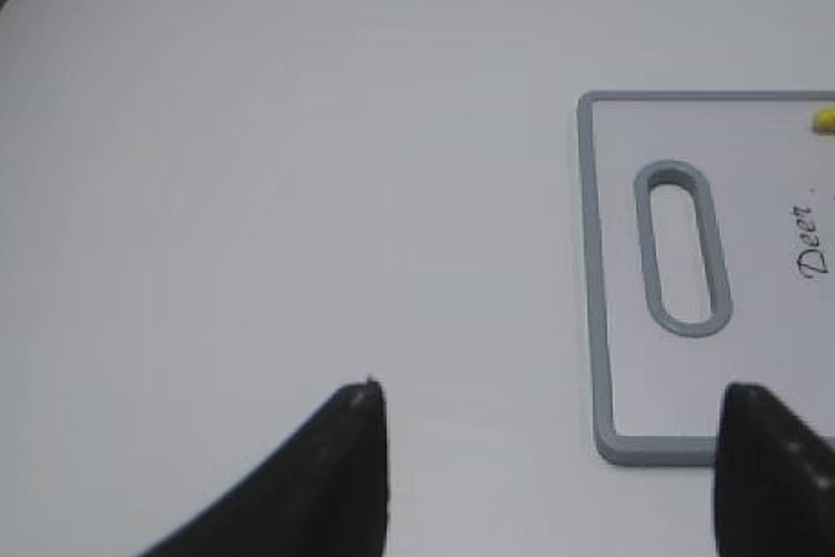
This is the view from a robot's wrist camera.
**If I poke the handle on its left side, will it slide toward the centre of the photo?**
no

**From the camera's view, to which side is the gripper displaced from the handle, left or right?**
left

